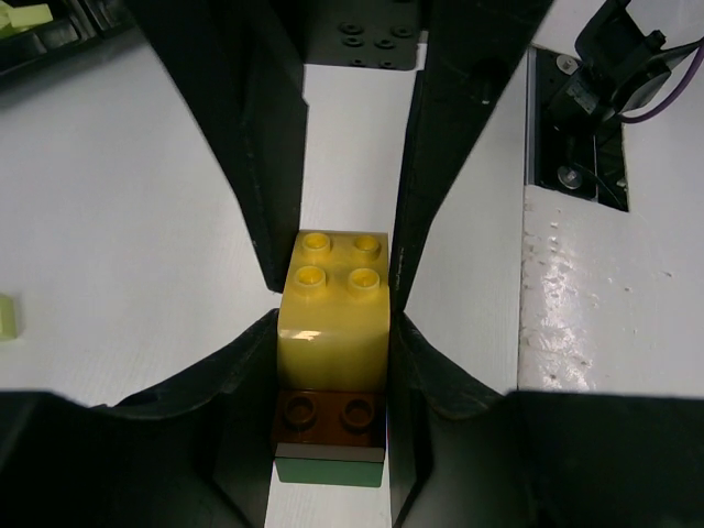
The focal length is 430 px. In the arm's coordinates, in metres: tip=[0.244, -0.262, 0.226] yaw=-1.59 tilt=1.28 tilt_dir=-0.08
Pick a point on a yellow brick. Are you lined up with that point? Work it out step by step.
Yellow brick: at (333, 316)
Going straight down, the gripper lands at: (331, 319)
Gap right in the picture ≈ -0.004 m
Gap up in the picture ≈ -0.008 m
Picture right, in the arm's axes = (cos(yaw), sin(yaw)) = (cos(-1.59), sin(-1.59)) = (-0.019, -1.000)
Picture up, in the arm's axes = (-sin(yaw), cos(yaw)) = (1.000, -0.019)
Move = gap right × picture right + gap up × picture up = -0.004 × (-0.019, -1.000) + (-0.008) × (1.000, -0.019) = (-0.008, 0.004) m
Goal = tip + move = (0.244, -0.262) + (-0.008, 0.004) = (0.236, -0.258) m
Distance to move = √((-0.008)² + 0.004²) = 0.009 m
Lined up (within 0.02 m)? 0.009 < 0.02, so yes
